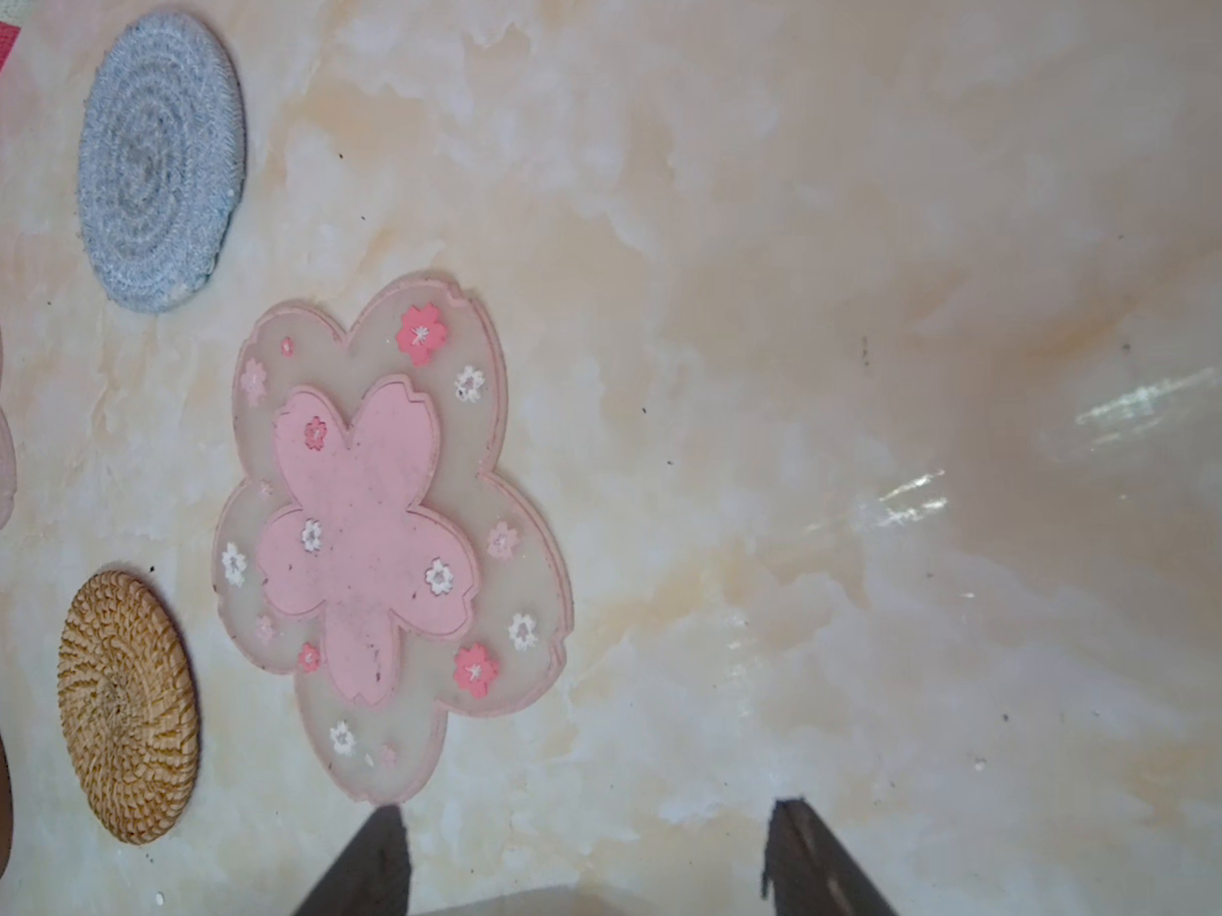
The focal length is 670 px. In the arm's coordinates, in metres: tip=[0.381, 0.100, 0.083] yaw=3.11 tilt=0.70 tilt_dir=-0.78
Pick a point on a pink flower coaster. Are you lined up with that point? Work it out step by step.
Pink flower coaster: at (387, 569)
Spot straight below the gripper: (740, 691)
Error right in the picture ≈ -0.112 m
Error up in the picture ≈ 0.016 m
Picture right, in the arm's axes = (cos(yaw), sin(yaw)) = (cos(3.11), sin(3.11)) = (-1.000, 0.032)
Picture up, in the arm's axes = (-sin(yaw), cos(yaw)) = (-0.032, -1.000)
Move = error right × picture right + error up × picture up = -0.112 × (-1.000, 0.032) + 0.016 × (-0.032, -1.000) = (0.111, -0.020) m
New position = tip + move = (0.381, 0.100) + (0.111, -0.020) = (0.492, 0.080) m
Distance to move = √(0.111² + (-0.020)²) = 0.113 m
Lined up (within 0.02 m)? 0.113 ≥ 0.02, so no
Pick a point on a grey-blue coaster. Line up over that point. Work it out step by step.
Grey-blue coaster: at (159, 155)
Spot straight below the gripper: (740, 691)
Error right in the picture ≈ -0.220 m
Error up in the picture ≈ 0.155 m
Picture right, in the arm's axes = (cos(yaw), sin(yaw)) = (cos(3.11), sin(3.11)) = (-1.000, 0.032)
Picture up, in the arm's axes = (-sin(yaw), cos(yaw)) = (-0.032, -1.000)
Move = error right × picture right + error up × picture up = -0.220 × (-1.000, 0.032) + 0.155 × (-0.032, -1.000) = (0.215, -0.162) m
New position = tip + move = (0.381, 0.100) + (0.215, -0.162) = (0.596, -0.062) m
Distance to move = √(0.215² + (-0.162)²) = 0.269 m
Lined up before moving (within 0.02 m)? 0.269 ≥ 0.02, so no
